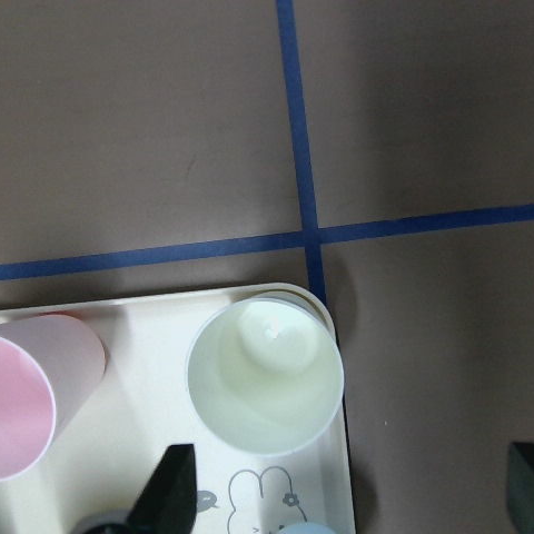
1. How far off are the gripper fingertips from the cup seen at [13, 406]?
23.6cm.
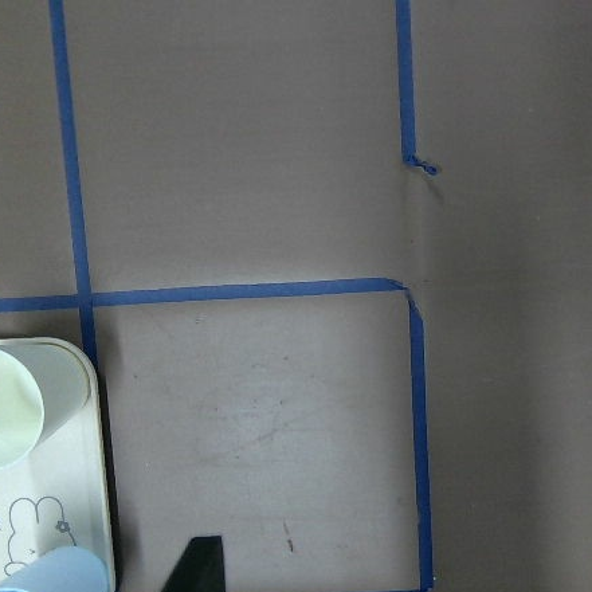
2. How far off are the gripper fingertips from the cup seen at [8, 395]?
41.3cm.
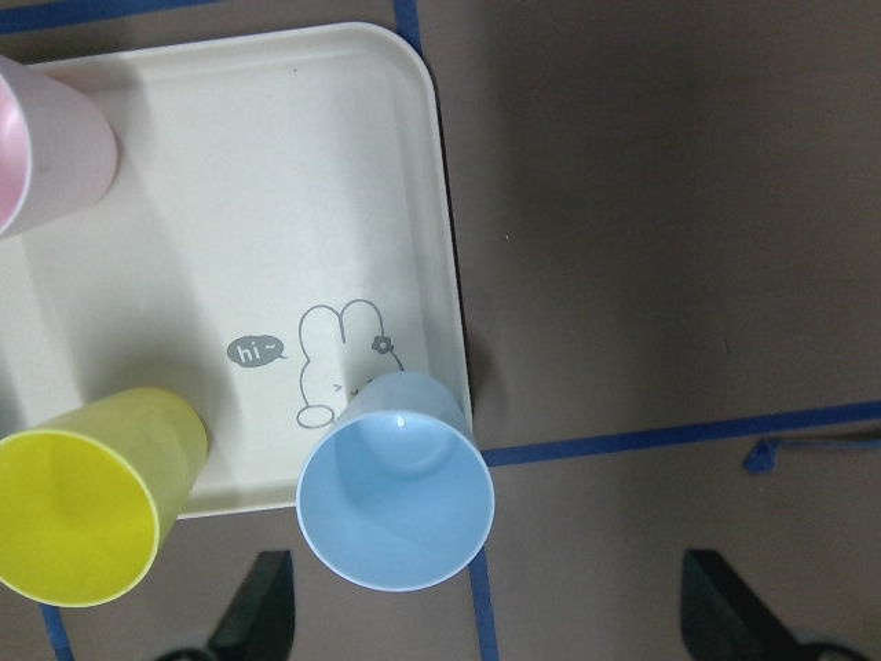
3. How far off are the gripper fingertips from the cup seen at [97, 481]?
21.9cm.
